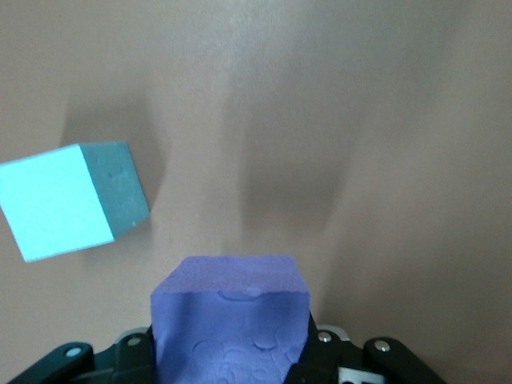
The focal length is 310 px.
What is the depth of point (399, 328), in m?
0.26
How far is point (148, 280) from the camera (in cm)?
25.3
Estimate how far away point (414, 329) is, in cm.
25.4
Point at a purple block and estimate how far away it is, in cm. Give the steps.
Pixel: (230, 315)
Opposite edges: (152, 320), (308, 320)
Size in pixels = 308 - 152 = 156 px
Physical size ≈ 5.5 cm
Depth = focal length · physical size / size in pixels = 310 · 5.5 / 156 = 10.9 cm
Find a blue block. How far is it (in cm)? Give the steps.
Pixel: (72, 198)
Opposite edges: (58, 148), (85, 247)
Size in pixels = √((85 - 58)² + (247 - 148)²) = 103 px
Physical size ≈ 6.0 cm
Depth = focal length · physical size / size in pixels = 310 · 6.0 / 103 = 18.1 cm
